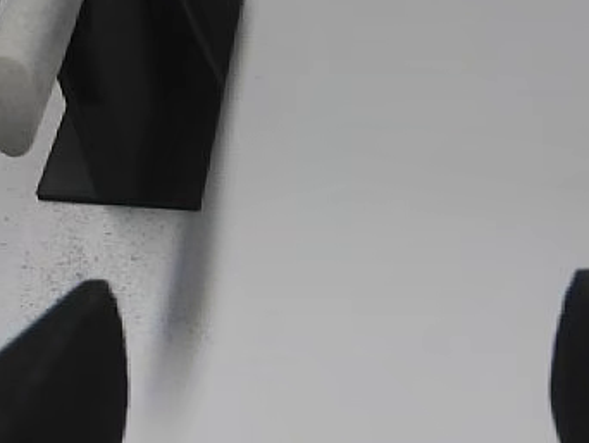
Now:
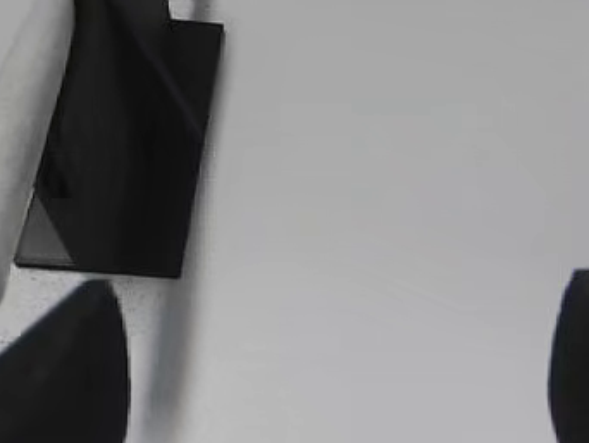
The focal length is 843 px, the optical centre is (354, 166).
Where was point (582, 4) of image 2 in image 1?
out of view
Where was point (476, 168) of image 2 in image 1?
[491, 114]
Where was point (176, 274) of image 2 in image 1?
[196, 207]
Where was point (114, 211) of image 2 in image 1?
[137, 135]
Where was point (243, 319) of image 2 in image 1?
[263, 247]
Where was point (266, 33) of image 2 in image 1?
out of view
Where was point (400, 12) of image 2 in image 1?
out of view
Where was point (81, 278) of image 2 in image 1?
[103, 210]
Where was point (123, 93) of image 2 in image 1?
[148, 20]
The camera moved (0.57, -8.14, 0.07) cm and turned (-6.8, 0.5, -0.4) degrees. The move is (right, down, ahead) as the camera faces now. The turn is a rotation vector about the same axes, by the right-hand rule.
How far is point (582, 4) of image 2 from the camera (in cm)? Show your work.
Same point in image 1: out of view, so can't triangulate
Depth ~ 50.8 cm
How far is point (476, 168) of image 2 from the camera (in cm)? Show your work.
Same point in image 1: (491, 114)
Lens distortion: small
With the camera's turn undone = (491, 114) rotated by (6.8, -0.5, 0.4) degrees = (486, 13)
Shift in y = 13 - 168 = -155 px
Pixels from centre = 13 - 166 = -153 px
Depth = (focal length * move down - pixels from centre * move ahead) / shift = (843 * (-8.14) - (-153) * 0.07) / (-155) = (-6862.02 - (-10.71)) / (-155) = -6851.31 / (-155) = 44.2 cm
